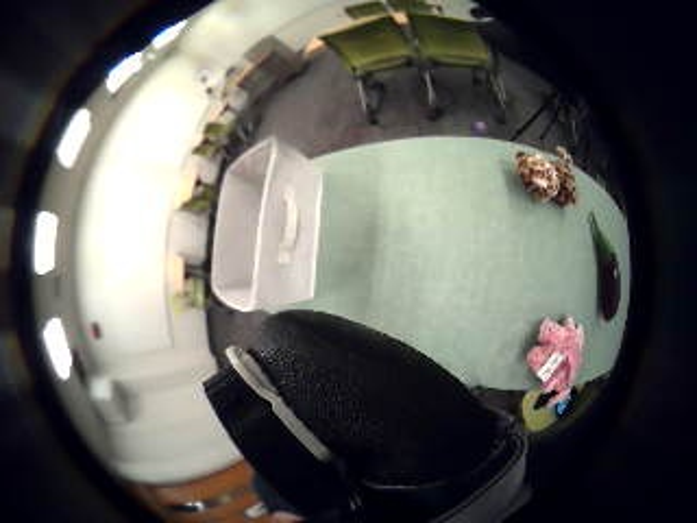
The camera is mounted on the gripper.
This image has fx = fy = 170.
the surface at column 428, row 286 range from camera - 10 in
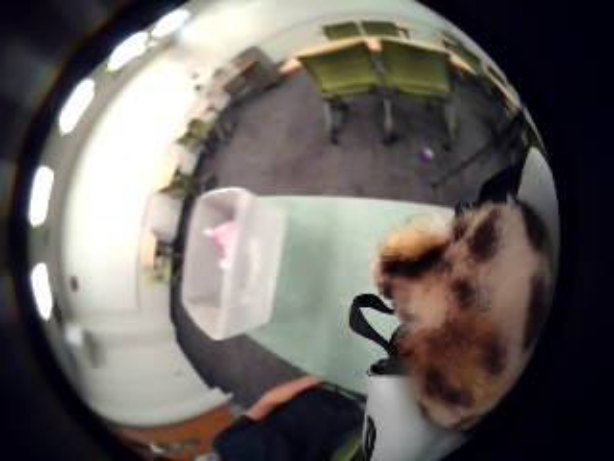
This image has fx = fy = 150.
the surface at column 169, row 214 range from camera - 87 in
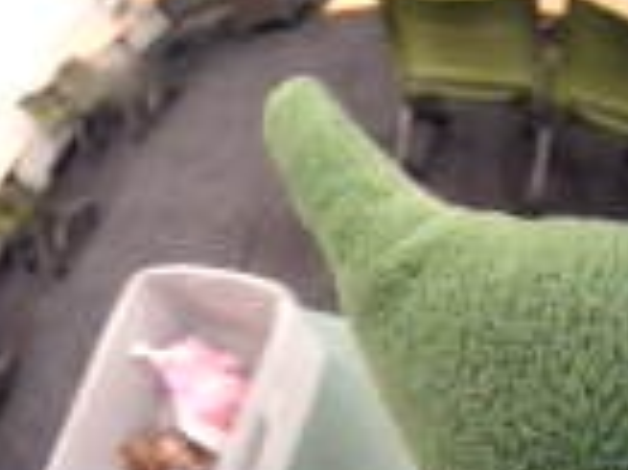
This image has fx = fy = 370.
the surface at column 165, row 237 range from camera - 72 in
